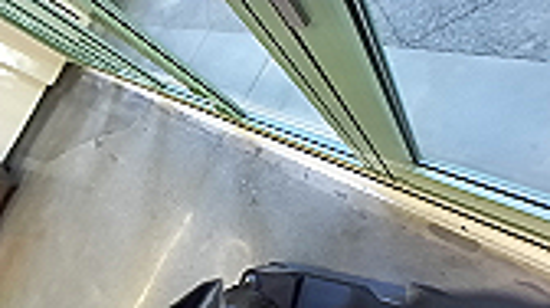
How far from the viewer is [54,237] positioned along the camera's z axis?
2.438 m

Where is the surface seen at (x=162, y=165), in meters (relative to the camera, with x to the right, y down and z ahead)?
(-0.764, 0.080, 2.023)

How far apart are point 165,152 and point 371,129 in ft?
5.359

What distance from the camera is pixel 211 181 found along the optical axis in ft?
5.643

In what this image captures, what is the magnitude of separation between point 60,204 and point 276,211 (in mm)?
2210

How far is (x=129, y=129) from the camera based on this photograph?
7.950 feet

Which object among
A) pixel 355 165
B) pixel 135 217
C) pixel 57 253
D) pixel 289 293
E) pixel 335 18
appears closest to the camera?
pixel 335 18

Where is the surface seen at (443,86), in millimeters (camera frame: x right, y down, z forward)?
(693, -274, 1206)

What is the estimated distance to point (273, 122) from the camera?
155.0 centimetres

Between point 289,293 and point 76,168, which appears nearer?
point 289,293

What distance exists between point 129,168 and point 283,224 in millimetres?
1426

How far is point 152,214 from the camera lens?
1891 millimetres

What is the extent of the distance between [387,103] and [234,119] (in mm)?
1226

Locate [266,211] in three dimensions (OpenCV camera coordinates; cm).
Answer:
(-3.5, 28.2, 144.9)

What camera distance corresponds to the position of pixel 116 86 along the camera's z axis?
283.1 cm

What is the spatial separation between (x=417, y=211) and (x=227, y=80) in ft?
4.713

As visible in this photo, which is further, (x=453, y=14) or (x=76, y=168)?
(x=76, y=168)

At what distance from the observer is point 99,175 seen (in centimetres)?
240.9

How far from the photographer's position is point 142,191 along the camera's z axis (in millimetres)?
2033

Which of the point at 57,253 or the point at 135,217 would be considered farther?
the point at 57,253

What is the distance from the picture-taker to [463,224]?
3.302 feet

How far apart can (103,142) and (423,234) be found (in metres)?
2.566

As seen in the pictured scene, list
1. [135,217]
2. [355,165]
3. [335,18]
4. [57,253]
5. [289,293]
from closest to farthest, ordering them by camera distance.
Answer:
[335,18]
[289,293]
[355,165]
[135,217]
[57,253]
